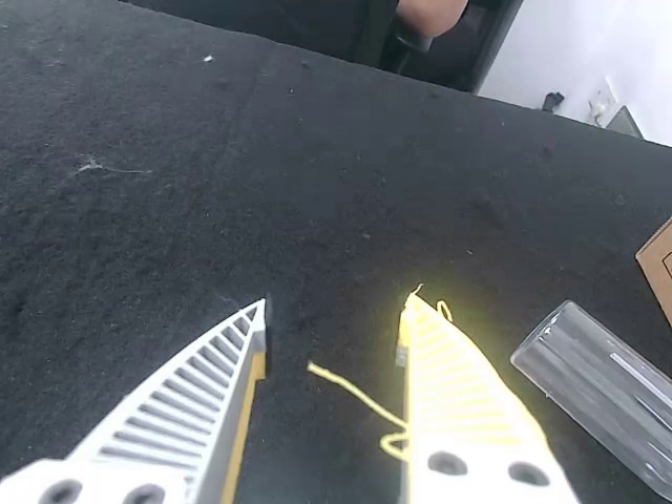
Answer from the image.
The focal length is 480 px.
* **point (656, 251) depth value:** 312mm
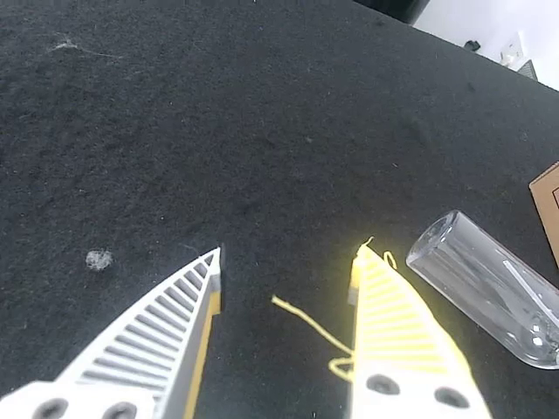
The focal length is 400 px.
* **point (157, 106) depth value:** 248mm
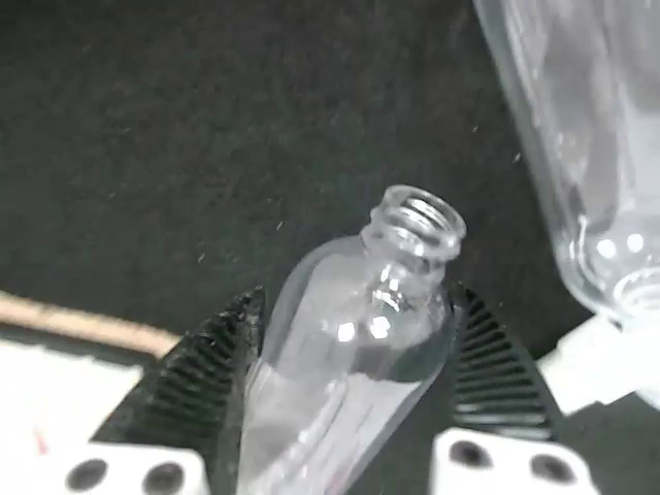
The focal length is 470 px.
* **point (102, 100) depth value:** 129mm
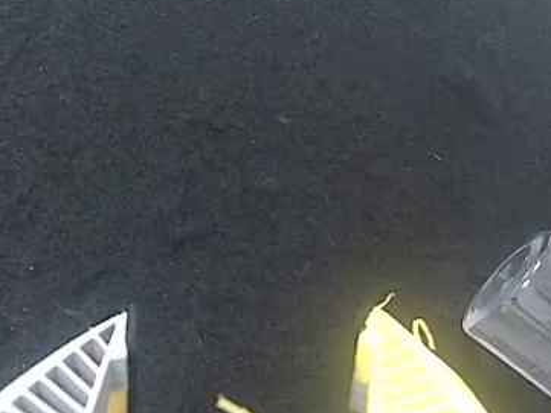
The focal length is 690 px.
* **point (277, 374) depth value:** 212mm
